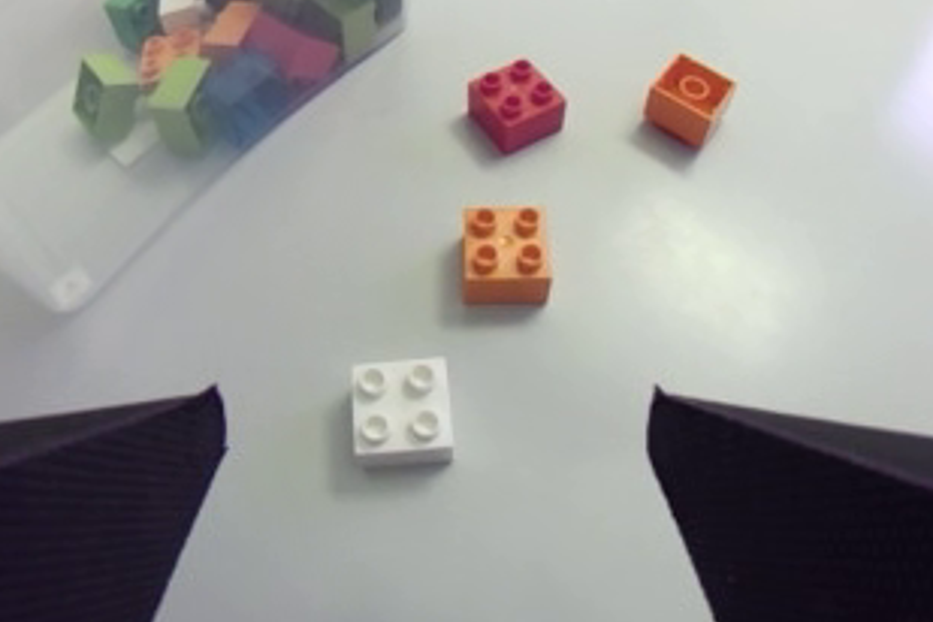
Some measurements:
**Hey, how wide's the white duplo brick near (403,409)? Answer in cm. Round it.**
about 3 centimetres

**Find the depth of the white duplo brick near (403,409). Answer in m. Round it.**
about 0.22 metres

